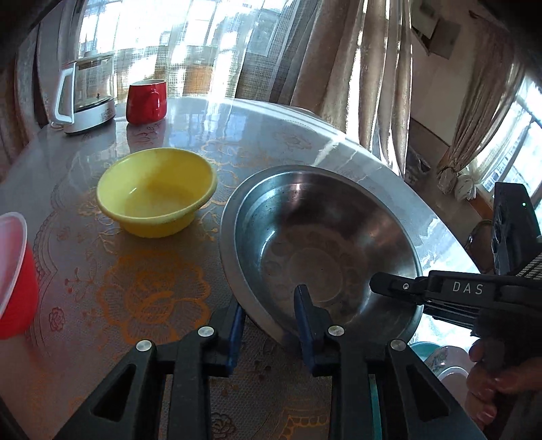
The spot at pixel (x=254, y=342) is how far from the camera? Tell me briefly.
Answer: Roughly 5.4 in.
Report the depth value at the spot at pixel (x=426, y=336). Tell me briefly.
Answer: About 6.9 in.
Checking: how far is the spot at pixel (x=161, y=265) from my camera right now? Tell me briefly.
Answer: I'd estimate 6.1 in.
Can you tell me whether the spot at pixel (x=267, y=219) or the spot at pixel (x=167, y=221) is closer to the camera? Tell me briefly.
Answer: The spot at pixel (x=167, y=221) is closer to the camera.
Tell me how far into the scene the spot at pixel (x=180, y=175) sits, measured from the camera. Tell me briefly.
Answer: Looks like 8.1 in.
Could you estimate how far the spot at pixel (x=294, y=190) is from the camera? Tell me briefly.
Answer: Looks like 7.5 in.
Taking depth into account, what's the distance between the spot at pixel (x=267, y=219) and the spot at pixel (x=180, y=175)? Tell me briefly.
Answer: It comes to 4.3 in.
